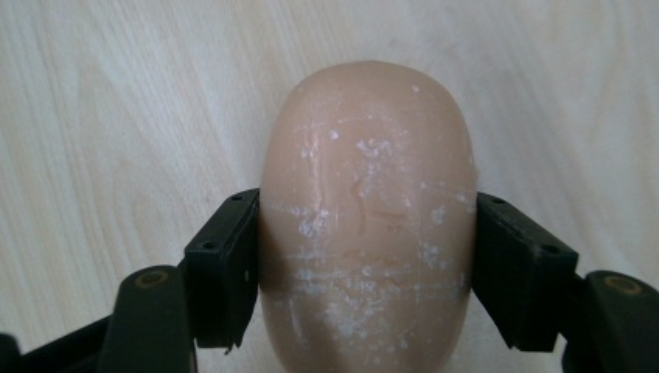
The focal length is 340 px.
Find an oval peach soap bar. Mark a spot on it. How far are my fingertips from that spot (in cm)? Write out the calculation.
Where the fingertips would meet: pixel (355, 206), depth ~ 11.2 cm
Oval peach soap bar: pixel (367, 219), depth ~ 7.0 cm
Ahead = object depth - fingertip depth = 7.0 - 11.2 = -4.2 cm
Right of the fingertips ~ -0.1 cm
Down from the fingertips ~ 0.0 cm
Distance = sqrt(ahead**2 + right**2 + down**2) = sqrt((-4.2)**2 + (-0.1)**2 + 0.0**2) = 4.2 cm
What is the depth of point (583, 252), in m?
0.12
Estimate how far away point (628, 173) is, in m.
0.12
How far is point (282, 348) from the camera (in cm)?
8.1
